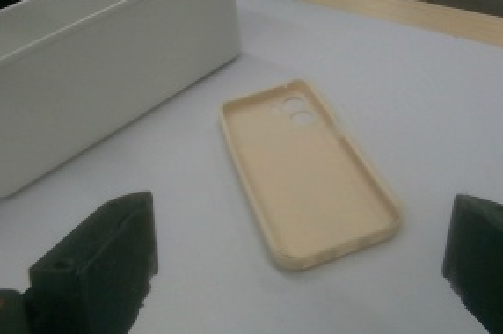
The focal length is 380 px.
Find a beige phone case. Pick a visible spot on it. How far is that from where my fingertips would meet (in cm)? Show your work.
Where the fingertips would meet: pixel (295, 208), depth: about 11.2 cm
Beige phone case: pixel (324, 203), depth: about 24.6 cm
Ahead = object depth - fingertip depth = 24.6 - 11.2 = 13.4 cm
Right of the fingertips: about 2.9 cm
Down from the fingertips: about 0.4 cm
Total distance = sqrt(ahead^2 + right^2 + down^2) = sqrt(13.4^2 + 2.9^2 + 0.4^2) = 13.7 cm
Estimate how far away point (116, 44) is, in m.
0.29
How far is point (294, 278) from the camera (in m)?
0.21
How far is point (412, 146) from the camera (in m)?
0.27
